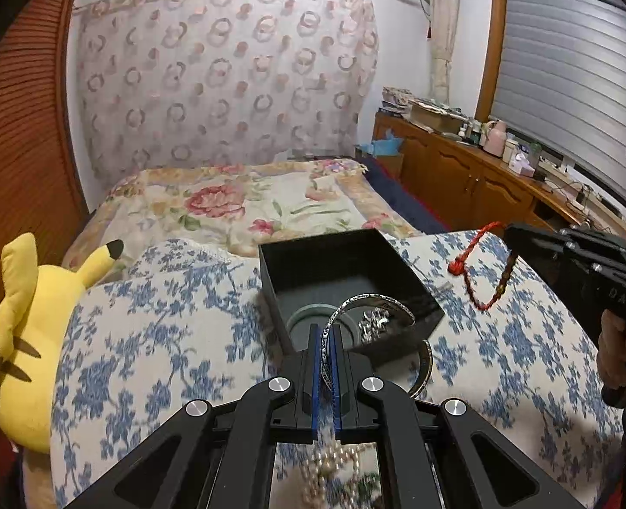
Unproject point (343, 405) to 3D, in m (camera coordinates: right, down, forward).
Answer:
(0.009, 0.045, 0.070)

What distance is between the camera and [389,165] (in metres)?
1.786

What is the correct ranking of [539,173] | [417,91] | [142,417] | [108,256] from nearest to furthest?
[142,417], [108,256], [539,173], [417,91]

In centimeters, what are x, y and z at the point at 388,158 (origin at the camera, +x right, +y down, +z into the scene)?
(53.2, -68.9, 175.5)

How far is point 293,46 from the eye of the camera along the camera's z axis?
4.884ft

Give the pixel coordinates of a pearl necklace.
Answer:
(326,477)

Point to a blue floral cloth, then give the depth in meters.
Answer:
[153,339], 0.215 meters

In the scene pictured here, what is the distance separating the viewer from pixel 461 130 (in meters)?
1.479

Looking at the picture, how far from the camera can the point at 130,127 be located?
1.422 metres

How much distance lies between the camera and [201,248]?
2.353 ft

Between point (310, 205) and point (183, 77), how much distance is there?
1415 mm

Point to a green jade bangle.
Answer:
(313, 312)

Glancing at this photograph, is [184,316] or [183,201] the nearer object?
[184,316]

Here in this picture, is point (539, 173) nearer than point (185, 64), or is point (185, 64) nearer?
point (539, 173)

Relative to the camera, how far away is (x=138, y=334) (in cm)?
21.7

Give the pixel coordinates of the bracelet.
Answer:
(481,270)

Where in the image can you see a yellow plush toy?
(28, 339)

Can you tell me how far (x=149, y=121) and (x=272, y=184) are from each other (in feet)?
4.024

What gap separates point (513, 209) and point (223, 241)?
1339mm

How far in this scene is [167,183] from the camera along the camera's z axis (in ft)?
3.550

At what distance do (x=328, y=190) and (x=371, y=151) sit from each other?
86.5cm

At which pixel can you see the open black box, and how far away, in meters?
[321, 253], 0.274 meters

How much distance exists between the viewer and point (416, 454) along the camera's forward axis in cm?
4.7
